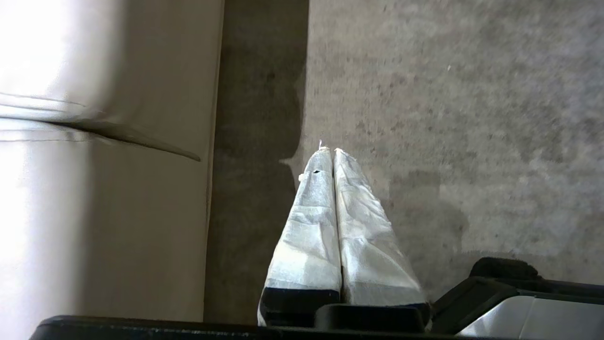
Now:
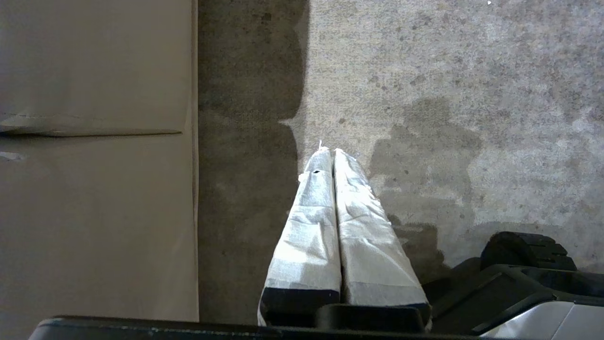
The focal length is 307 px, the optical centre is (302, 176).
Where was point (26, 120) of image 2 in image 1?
[120, 119]
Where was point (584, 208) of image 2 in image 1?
[552, 237]
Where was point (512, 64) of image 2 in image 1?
[473, 114]
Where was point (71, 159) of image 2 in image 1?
[136, 154]
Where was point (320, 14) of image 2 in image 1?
[314, 75]
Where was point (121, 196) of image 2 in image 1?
[160, 193]
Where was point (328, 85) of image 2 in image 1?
[321, 130]
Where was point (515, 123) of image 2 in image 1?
[482, 163]
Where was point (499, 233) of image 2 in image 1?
[480, 259]
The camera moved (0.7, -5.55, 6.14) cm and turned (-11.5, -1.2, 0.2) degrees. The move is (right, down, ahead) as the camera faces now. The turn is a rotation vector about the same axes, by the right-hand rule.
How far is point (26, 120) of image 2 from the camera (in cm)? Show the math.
Same point in image 1: (120, 119)
Lens distortion: small
With the camera's turn undone = (120, 119) rotated by (11.5, 1.2, -0.2) degrees = (118, 54)
Shift in x = 118 - 26 = 92 px
Pixels from centre = 118 - 302 = -184 px
Depth = (focal length × move right - pixels from centre × move ahead) / shift = (307 × 0.7 - (-184) × 6.14) / 92 = (214.9 - (-1129.76)) / 92 = 1344.66 / 92 = 14.6 cm
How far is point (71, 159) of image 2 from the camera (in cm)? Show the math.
Same point in image 1: (136, 154)
Lens distortion: small
With the camera's turn undone = (136, 154) rotated by (11.5, 1.2, -0.2) degrees = (138, 92)
Shift in x = 138 - 71 = 67 px
Pixels from centre = 138 - 302 = -164 px
Depth = (focal length × move right - pixels from centre × move ahead) / shift = (307 × 0.7 - (-164) × 6.14) / 67 = (214.9 - (-1006.96)) / 67 = 1221.86 / 67 = 18.2 cm
